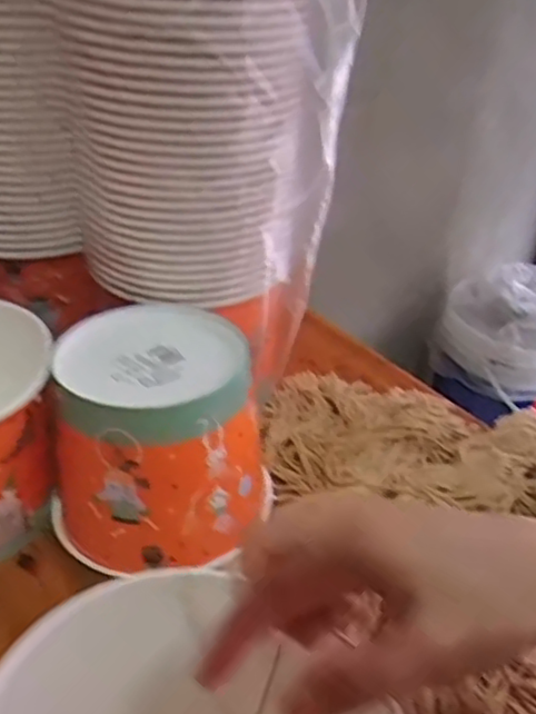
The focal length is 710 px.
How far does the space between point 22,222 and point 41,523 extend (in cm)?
24.5

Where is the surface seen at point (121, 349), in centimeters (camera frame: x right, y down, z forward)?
(-10.2, -0.5, 50.1)

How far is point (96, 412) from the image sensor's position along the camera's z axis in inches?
17.17

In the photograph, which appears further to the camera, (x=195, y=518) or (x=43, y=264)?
(x=43, y=264)

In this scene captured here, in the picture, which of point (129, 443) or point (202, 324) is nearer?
point (129, 443)

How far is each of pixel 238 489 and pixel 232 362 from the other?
8.9cm

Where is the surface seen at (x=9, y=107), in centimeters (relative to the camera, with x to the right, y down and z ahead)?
(-19.4, -18.7, 54.6)

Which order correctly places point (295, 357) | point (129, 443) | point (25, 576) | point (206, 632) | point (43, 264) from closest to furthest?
point (206, 632) → point (129, 443) → point (25, 576) → point (43, 264) → point (295, 357)

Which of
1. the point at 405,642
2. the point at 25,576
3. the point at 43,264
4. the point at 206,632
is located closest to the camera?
the point at 405,642

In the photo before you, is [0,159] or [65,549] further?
[0,159]

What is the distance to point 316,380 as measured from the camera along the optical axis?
0.671m

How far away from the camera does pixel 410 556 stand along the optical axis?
248 mm

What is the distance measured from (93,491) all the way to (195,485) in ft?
0.218

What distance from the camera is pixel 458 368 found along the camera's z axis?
145.7cm

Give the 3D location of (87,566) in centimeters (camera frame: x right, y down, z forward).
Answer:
(-12.6, 14.7, 49.7)

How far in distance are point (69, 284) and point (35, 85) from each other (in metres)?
0.165

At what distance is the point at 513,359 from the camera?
1344 mm

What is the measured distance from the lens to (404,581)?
0.806ft

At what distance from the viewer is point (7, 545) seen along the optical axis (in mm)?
512

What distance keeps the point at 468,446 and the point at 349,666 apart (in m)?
0.352

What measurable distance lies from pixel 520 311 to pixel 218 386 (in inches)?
41.41

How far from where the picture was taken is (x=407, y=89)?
4.816 feet

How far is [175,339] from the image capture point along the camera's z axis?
51.5cm
